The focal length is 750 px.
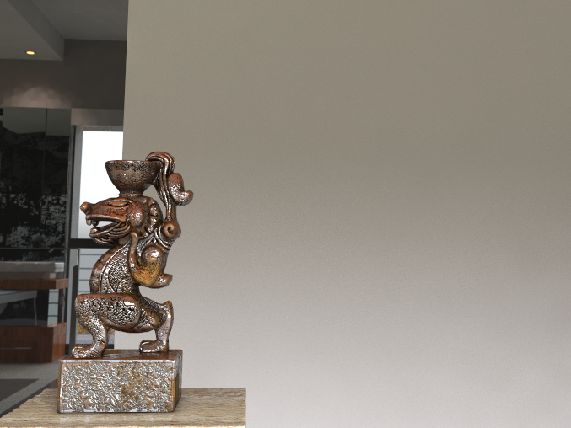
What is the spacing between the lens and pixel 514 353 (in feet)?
9.18

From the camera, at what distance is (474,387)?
9.13ft

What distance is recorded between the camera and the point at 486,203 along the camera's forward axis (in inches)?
111

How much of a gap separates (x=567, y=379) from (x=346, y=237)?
3.24 feet

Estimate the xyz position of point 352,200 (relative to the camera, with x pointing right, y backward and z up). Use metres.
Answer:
(0.25, -2.80, 0.05)

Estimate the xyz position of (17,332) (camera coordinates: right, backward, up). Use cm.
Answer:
(-95, -272, -42)

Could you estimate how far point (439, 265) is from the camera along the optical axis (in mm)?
2803

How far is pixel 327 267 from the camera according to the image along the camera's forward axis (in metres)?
2.78

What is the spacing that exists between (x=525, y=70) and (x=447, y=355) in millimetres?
1143

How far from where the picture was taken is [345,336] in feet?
9.09

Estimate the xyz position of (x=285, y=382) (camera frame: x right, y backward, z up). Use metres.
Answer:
(0.00, -2.75, -0.61)

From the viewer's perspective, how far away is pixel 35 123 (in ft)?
9.07

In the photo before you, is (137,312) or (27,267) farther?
(27,267)

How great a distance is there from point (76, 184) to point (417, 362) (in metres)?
1.41

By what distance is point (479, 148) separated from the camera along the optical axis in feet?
9.31

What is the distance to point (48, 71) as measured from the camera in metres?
2.78

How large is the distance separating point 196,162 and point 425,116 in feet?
2.90

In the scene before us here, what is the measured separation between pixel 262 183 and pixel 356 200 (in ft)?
1.17

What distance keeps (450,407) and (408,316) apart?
366mm

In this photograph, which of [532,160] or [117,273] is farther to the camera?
[532,160]

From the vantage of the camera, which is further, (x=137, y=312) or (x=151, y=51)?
(x=151, y=51)
